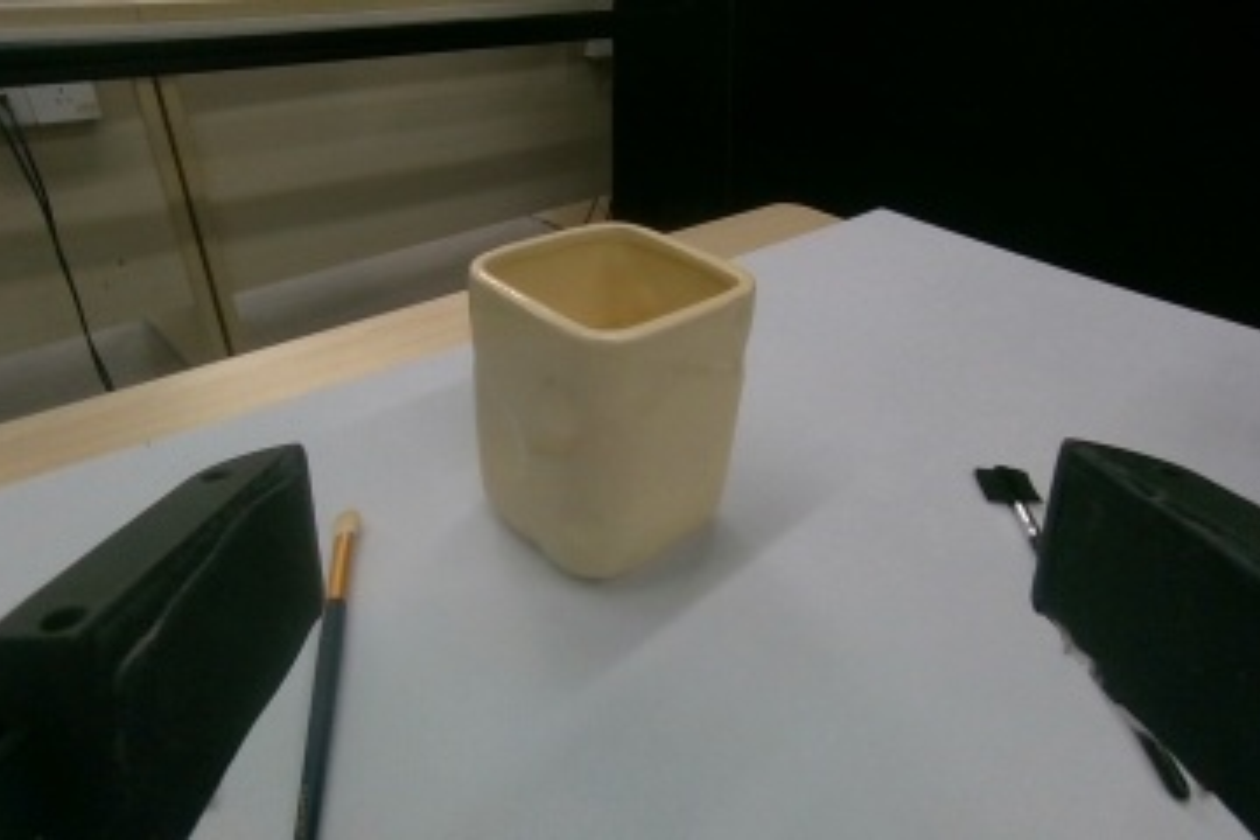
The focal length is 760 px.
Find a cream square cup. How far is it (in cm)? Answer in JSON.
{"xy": [610, 309], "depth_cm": 32.4}
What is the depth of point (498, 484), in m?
0.302
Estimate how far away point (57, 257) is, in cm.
117.1
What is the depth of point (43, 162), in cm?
111.4
